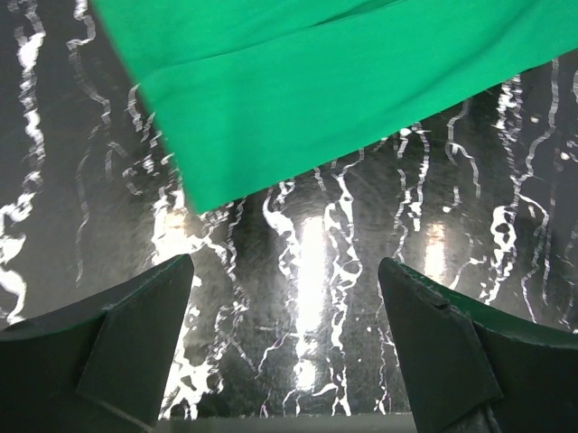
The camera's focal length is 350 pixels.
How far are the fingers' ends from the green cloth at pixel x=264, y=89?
19.7 centimeters.
